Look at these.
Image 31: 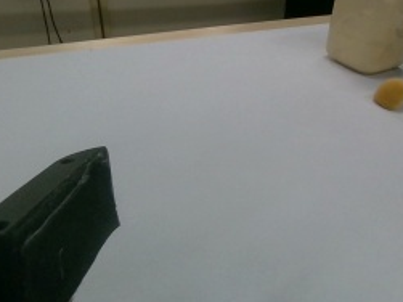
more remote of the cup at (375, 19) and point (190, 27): point (190, 27)
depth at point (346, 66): 412 mm
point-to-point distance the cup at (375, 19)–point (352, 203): 237 mm
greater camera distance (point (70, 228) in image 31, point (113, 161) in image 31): point (113, 161) in image 31
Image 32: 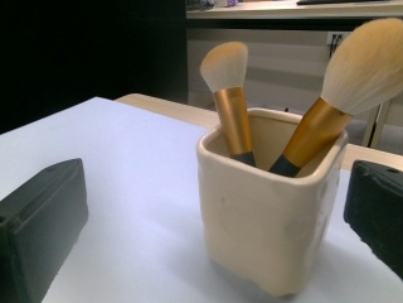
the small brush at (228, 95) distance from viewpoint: 191 mm
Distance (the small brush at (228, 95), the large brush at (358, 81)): 78 mm
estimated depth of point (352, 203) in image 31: 223 mm
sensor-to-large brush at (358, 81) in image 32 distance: 150 mm
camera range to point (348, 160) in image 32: 365 mm
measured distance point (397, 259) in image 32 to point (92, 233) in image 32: 253 mm
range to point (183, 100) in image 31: 331 mm
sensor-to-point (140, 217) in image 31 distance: 214 mm
